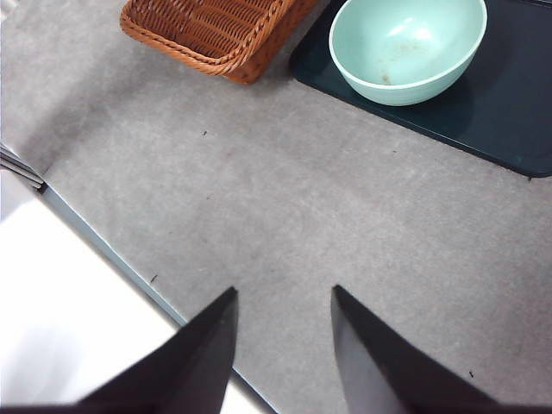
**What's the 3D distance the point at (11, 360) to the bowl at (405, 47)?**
48.9 centimeters

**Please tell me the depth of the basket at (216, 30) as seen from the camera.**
45.6 centimeters

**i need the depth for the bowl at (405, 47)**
36.8 centimeters

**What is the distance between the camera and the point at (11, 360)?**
38.4 centimeters

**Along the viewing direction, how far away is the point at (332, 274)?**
31.7 centimeters

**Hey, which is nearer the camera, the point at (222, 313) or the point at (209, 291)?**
The point at (222, 313)

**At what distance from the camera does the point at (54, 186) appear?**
45.8 centimeters

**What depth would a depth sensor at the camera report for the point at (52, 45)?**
57.1 centimeters

